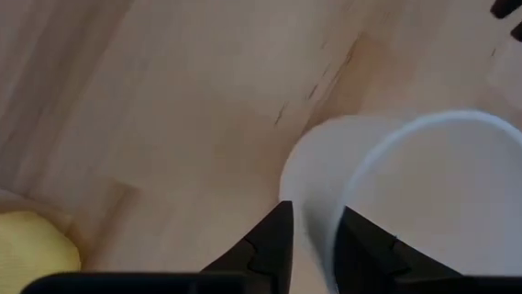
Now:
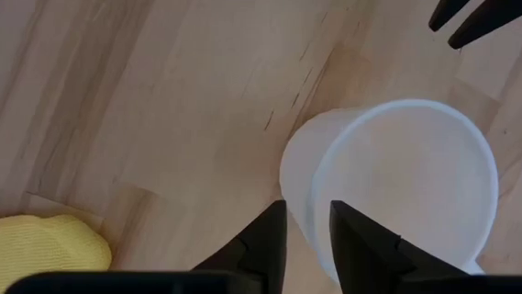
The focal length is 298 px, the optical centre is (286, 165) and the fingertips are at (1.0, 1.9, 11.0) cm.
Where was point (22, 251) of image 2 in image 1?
out of view
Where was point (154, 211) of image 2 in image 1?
[137, 211]
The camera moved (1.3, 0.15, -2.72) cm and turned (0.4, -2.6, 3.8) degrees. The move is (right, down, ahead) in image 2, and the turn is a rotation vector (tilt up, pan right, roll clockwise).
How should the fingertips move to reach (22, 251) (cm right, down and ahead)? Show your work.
Match in image 1: out of view, so can't triangulate
Estimated depth ≈ 16.5 cm
Right of the camera ≈ -14.8 cm
Down from the camera ≈ 4.8 cm
From the fingertips = (right, down, depth) - fingertips = (-14.8, 4.8, 16.5) - (1.0, 1.9, 11.0) = (-15.8, 2.9, 5.5) cm
Between the fingers? no
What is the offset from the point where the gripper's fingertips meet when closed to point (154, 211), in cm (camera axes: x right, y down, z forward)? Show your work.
Match in image 1: (137, 211)
Lens distortion: small
With the camera's turn undone = (137, 211) rotated by (-0.4, 2.6, -3.8) degrees = (157, 221)
Disparity in y = 221 - 211 = 10 px
Pixels from centre = 221 - 165 = 56 px
Depth = (focal length × move down - pixels from centre × move ahead) / disparity = (298 × 0.15 - 56 × (-2.72)) / 10 = (44.7 - (-152.32)) / 10 = 197.02 / 10 = 19.7 cm
Right of the camera = (x - centre x) × depth / focal length = (154 - 286) × 19.7 / 298 = -8.7 cm
Down from the camera = (y - centre y) × depth / focal length = (211 - 165) × 19.7 / 298 = 3.0 cm
From the fingertips = (right, down, depth) - fingertips = (-8.7, 3.0, 19.7) - (1.0, 1.9, 11.0) = (-9.7, 1.1, 8.7) cm
Between the fingers? no
